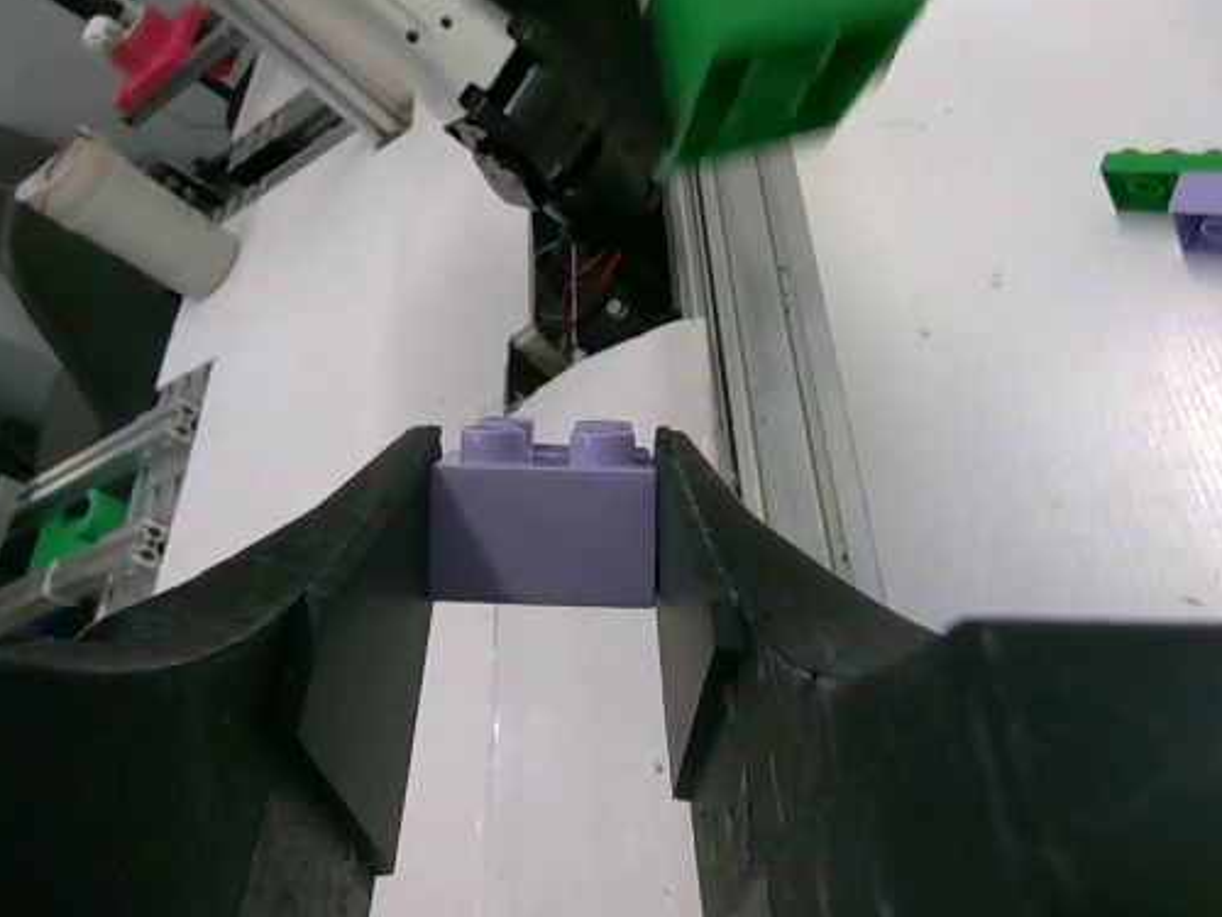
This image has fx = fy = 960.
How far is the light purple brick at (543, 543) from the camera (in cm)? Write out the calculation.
Real size ≈ 2.2 cm
Edge pixels: (541, 602), (547, 446)
Apparent size = sqrt((547 - 541)^2 + (602 - 446)^2) = 156 px
Distance from the camera = focal length * real size / apparent size = 960 * 2.2 / 156 = 13.5 cm
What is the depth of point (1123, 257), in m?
0.417
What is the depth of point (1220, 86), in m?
0.429
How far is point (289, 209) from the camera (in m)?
0.978
